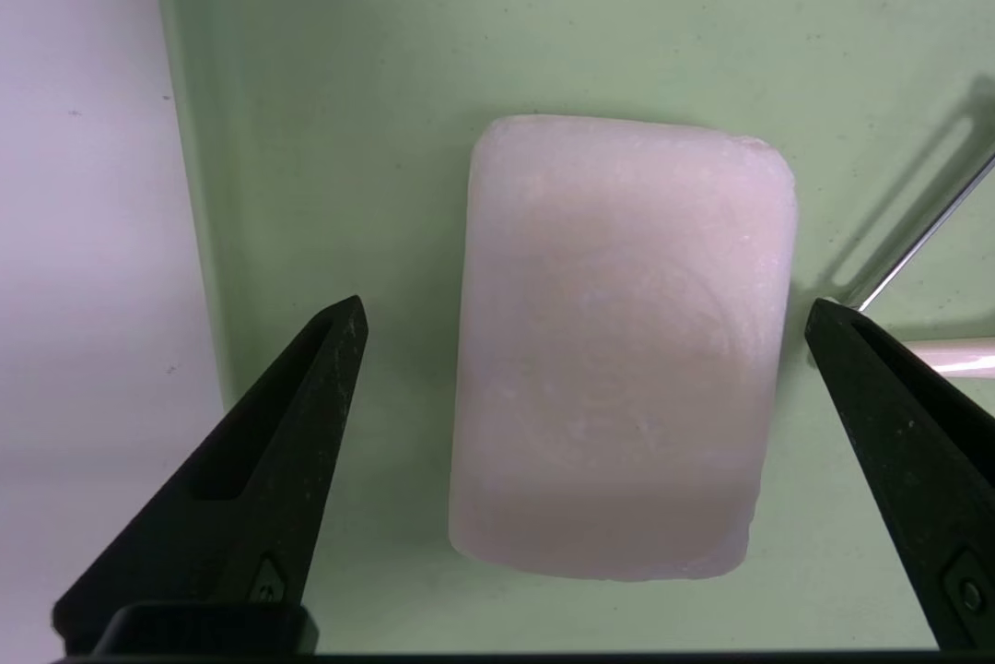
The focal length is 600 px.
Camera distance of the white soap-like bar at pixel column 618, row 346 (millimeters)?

110

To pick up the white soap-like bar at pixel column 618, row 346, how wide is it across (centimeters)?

6.0

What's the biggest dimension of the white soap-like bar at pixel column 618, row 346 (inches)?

3.4

